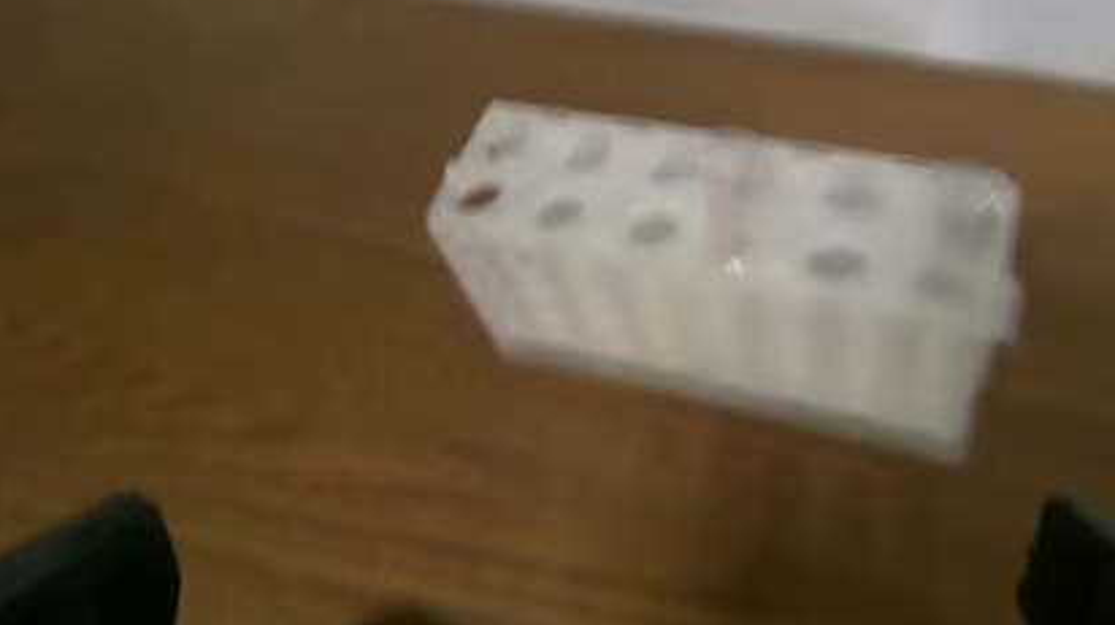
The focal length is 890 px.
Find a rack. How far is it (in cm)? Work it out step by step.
Position in the image: (723, 271)
Edge pixels: (440, 188), (1016, 327)
Apparent size = √((1016 − 440)² + (327 − 188)²) = 593 px
Physical size ≈ 18.8 cm
Distance = focal length × physical size ÷ apparent size = 890 × 18.8 ÷ 593 = 28.2 cm
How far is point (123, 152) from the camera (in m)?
0.496
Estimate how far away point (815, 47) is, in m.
0.430
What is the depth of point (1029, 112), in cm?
38.5
